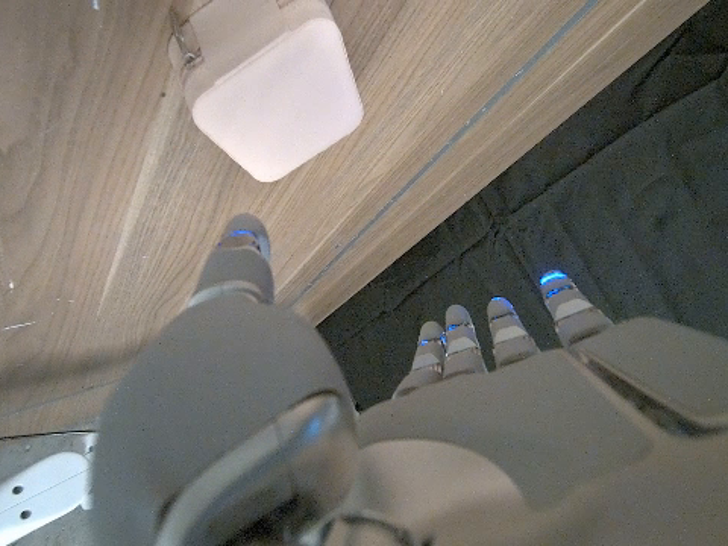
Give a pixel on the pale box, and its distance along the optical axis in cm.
(273, 93), 21.0 cm
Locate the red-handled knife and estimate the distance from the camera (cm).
No red-handled knife in view, so I can't say.
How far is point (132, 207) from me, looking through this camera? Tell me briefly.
It's 30.0 cm away.
